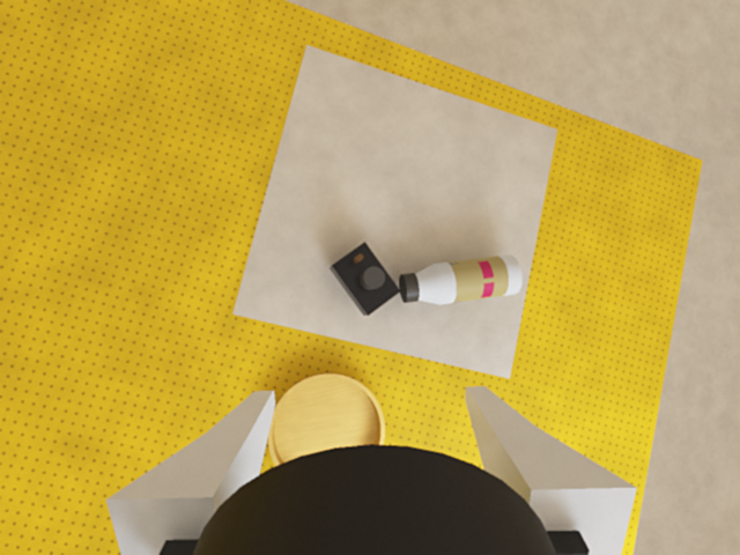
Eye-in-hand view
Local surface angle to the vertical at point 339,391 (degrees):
90 deg
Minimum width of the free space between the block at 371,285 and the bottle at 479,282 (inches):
0.2 inches
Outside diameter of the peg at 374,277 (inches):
0.8 inches
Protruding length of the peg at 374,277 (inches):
0.9 inches
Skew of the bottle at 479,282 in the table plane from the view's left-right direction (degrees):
8 deg
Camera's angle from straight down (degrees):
11 deg
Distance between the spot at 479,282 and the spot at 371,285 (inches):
4.4 inches
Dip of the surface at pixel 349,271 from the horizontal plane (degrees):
0 deg
